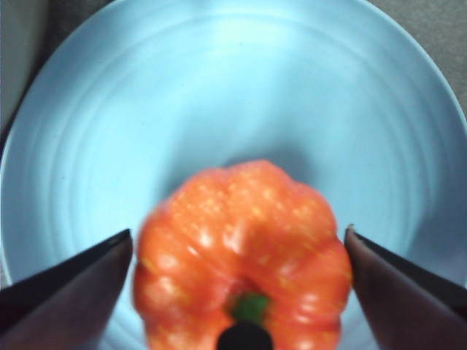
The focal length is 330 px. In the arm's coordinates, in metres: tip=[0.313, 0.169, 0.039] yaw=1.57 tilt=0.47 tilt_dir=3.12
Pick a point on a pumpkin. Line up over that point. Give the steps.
Pumpkin: pixel (245, 219)
Where the gripper would land: (239, 237)
Gap right in the image ≈ 0.002 m
Gap up in the image ≈ 0.008 m
Image right, in the arm's axes = (cos(yaw), sin(yaw)) = (cos(1.57), sin(1.57)) = (0.001, 1.000)
Image up, in the arm's axes = (-sin(yaw), cos(yaw)) = (-1.000, 0.001)
Move = gap right × image right + gap up × image up = 0.002 × (0.001, 1.000) + 0.008 × (-1.000, 0.001) = (-0.008, 0.002) m
New position = tip + move = (0.313, 0.169) + (-0.008, 0.002) = (0.305, 0.171) m
Length of the move = √((-0.008)² + 0.002²) = 0.008 m
Lined up already (within 0.02 m)? 0.008 < 0.02, so yes
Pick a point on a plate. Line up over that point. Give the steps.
Plate: pixel (218, 88)
Where the gripper would land: (239, 237)
Gap right in the image ≈ -0.010 m
Gap up in the image ≈ 0.071 m
Image right, in the arm's axes = (cos(yaw), sin(yaw)) = (cos(1.57), sin(1.57)) = (0.001, 1.000)
Image up, in the arm's axes = (-sin(yaw), cos(yaw)) = (-1.000, 0.001)
Move = gap right × image right + gap up × image up = -0.010 × (0.001, 1.000) + 0.071 × (-1.000, 0.001) = (-0.071, -0.010) m
New position = tip + move = (0.313, 0.169) + (-0.071, -0.010) = (0.242, 0.159) m
Length of the move = √((-0.071)² + (-0.010)²) = 0.072 m
Lined up already (within 0.02 m)? 0.072 ≥ 0.02, so no
